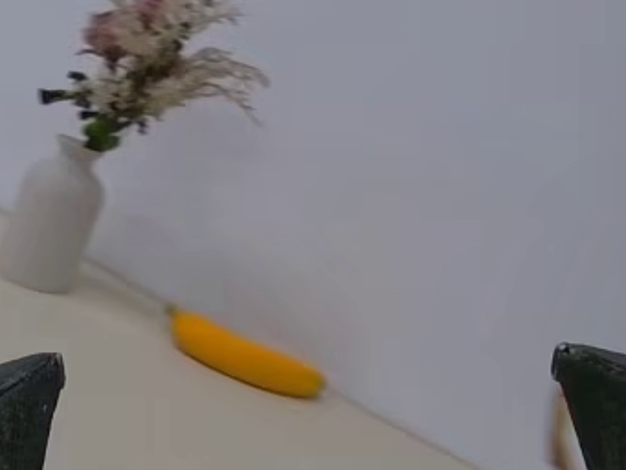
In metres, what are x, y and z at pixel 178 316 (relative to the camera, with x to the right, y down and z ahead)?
(-0.127, 0.077, 0.676)

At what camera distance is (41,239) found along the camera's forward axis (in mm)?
640

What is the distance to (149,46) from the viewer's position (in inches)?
23.90

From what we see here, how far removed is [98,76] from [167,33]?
0.070 meters

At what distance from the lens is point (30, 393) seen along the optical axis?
0.087 meters

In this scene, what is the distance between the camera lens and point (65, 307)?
0.630 m

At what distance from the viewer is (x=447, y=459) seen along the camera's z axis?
2.298ft

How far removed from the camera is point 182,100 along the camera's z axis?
2.086 ft

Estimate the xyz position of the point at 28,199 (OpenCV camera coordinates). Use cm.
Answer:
(-25.6, -3.3, 63.8)

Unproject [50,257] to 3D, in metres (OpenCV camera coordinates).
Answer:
(-0.240, 0.021, 0.646)

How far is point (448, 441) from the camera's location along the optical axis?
28.75 inches

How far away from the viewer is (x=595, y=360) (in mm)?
97

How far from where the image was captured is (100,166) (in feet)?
2.576
